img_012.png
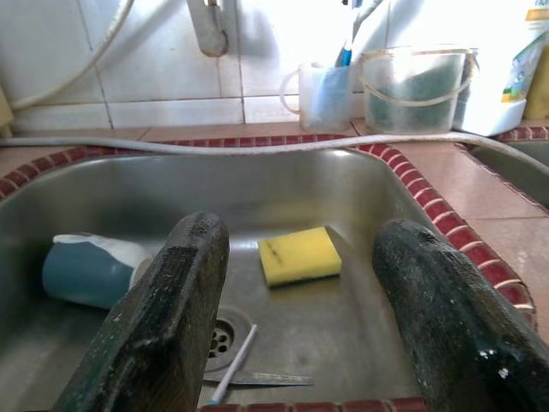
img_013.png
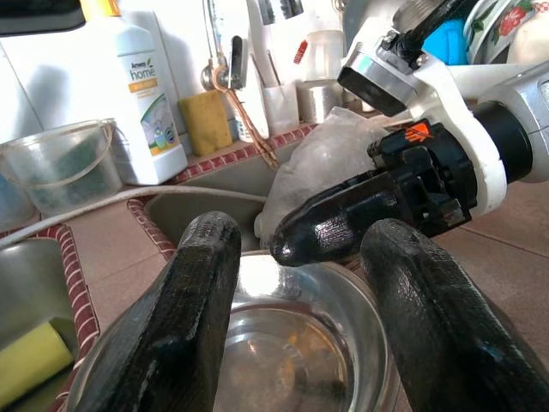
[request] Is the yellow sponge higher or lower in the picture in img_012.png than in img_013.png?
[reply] lower
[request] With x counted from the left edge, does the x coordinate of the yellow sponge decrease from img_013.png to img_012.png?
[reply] no
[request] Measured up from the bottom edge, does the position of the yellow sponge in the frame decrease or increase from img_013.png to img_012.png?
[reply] decrease
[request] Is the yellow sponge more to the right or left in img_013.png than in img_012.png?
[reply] left
